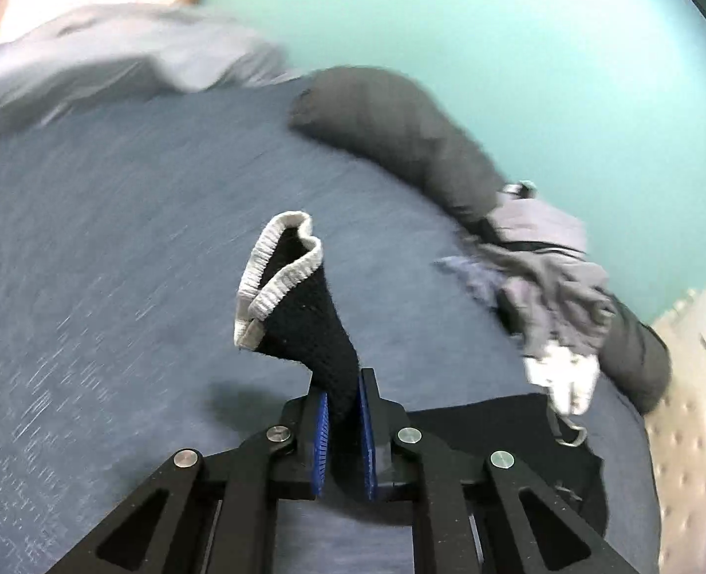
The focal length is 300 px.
distance camera the blue bedspread at (119, 253) Answer: Close to 9.1 inches.
distance camera the surface at (414, 241) Answer: Close to 22.6 inches.
distance camera the dark pillow at (404, 130) Answer: Close to 24.5 inches.
distance camera the surface at (171, 201) Answer: Close to 12.3 inches.
distance camera the surface at (232, 80) Answer: Close to 25.9 inches.
distance camera the surface at (120, 310) Answer: Close to 8.0 inches.
